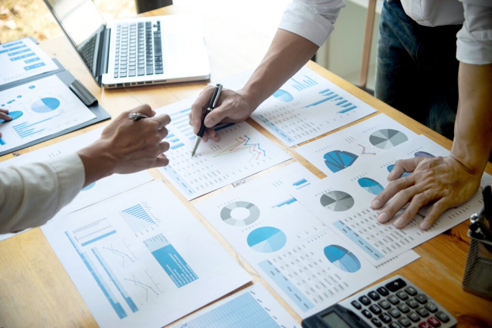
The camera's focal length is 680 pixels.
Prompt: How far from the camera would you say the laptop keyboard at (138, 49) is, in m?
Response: The laptop keyboard at (138, 49) sits about 1.483 m away.

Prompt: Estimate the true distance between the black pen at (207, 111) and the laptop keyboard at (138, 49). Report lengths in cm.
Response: 30.2 cm

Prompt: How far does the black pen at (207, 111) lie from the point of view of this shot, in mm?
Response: The black pen at (207, 111) sits about 1278 mm away.

